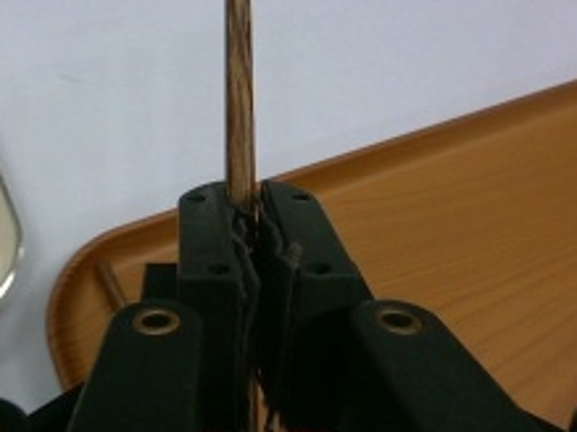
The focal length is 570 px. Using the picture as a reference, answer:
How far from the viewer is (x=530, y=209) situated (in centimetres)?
25.1

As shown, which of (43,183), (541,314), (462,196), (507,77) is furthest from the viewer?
(507,77)

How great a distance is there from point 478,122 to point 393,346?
212 millimetres

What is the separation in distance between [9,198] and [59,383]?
64mm

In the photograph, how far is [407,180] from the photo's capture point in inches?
9.51

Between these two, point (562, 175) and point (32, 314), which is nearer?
point (32, 314)

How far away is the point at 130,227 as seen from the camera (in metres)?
0.185

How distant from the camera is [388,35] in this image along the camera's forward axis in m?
0.296

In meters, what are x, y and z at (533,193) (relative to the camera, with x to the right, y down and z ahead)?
(0.099, -0.009, 0.257)

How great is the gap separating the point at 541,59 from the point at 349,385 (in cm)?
28.5

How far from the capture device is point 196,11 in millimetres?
269

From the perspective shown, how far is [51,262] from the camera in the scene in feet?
0.603

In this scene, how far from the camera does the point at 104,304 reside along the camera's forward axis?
0.586 feet

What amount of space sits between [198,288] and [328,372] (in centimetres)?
2.2

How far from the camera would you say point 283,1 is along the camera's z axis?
29.0cm

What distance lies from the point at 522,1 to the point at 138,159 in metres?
0.245

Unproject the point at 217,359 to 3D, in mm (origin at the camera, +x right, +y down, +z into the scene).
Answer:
(-10, 20, 79)

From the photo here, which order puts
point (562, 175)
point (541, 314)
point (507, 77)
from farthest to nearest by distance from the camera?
point (507, 77), point (562, 175), point (541, 314)

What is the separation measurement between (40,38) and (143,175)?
0.085 meters

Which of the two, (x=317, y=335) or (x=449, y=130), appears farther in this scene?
(x=449, y=130)

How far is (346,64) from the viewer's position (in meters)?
0.276

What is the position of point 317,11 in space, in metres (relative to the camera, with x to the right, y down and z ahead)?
(0.013, -0.102, 0.292)

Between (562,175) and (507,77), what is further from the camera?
(507,77)
